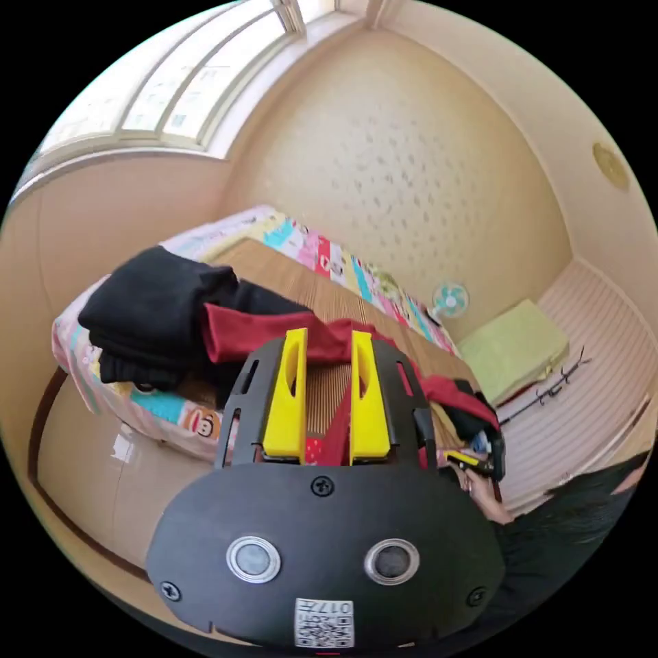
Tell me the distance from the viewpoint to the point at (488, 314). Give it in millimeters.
Around 2107 mm
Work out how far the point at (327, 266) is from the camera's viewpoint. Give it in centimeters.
Around 118.2 cm
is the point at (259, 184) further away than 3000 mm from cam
No
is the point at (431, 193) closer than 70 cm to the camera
No
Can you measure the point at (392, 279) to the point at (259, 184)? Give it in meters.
Around 1.450 m
